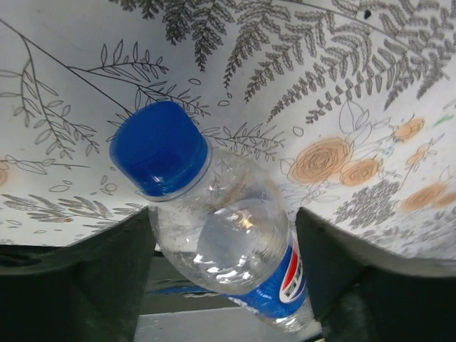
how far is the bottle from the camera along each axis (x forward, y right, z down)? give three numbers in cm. 10.8, -0.2, 2.2
